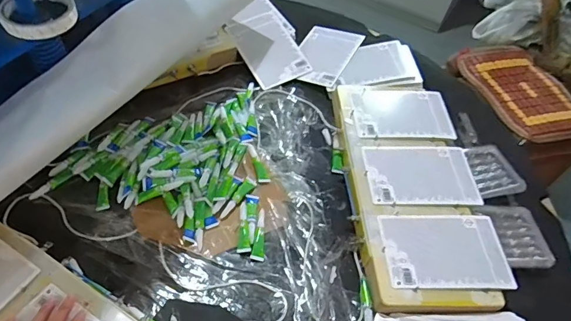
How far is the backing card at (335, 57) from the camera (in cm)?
85.6
